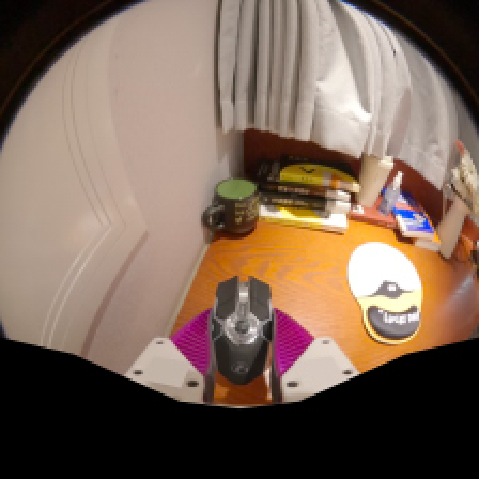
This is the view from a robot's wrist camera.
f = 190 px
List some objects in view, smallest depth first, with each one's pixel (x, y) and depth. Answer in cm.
- dark green mug: [234, 208], 34.0 cm
- white bottle: [373, 172], 35.4 cm
- white bottle: [392, 193], 35.4 cm
- book: [294, 217], 40.8 cm
- book: [287, 199], 41.6 cm
- book: [358, 212], 41.8 cm
- book: [268, 187], 42.6 cm
- book: [289, 170], 43.4 cm
- book: [343, 165], 45.7 cm

